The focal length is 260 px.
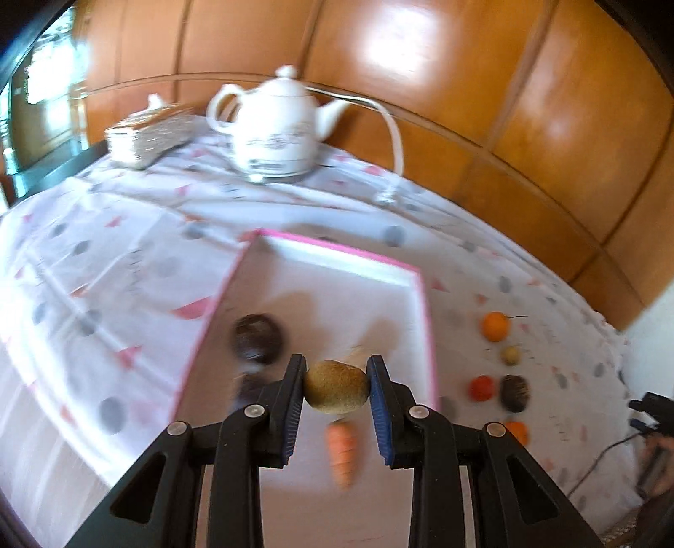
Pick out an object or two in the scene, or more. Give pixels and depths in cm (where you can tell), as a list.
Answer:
- white teapot [278, 127]: 32.7 cm
- white cable [394, 139]
- carrot [343, 458]: 15.8 cm
- brown-green kiwi [336, 391]: 10.1 cm
- red fruit [481, 388]: 22.6 cm
- small yellowish fruit [511, 354]: 27.5 cm

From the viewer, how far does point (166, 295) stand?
0.733 ft

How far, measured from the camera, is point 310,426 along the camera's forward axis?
0.18 meters

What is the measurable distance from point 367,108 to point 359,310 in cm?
39.5

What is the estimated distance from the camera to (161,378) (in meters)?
0.17

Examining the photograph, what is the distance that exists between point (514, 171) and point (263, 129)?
0.47 m

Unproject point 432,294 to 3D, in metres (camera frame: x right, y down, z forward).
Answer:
(0.127, 0.002, 0.320)

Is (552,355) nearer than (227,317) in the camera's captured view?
No

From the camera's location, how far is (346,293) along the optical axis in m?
0.28

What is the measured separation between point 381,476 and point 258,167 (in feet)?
1.44

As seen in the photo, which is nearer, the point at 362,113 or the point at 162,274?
the point at 162,274

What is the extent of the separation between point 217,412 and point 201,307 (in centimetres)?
10.5

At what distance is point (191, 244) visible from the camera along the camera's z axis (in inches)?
10.75

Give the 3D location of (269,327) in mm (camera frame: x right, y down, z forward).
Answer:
(-53, 28, 204)

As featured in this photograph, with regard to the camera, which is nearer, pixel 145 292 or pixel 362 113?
pixel 145 292

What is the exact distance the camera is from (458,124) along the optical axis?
0.36 meters

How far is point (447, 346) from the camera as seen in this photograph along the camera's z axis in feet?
0.89

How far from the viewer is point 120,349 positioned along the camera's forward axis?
0.566ft
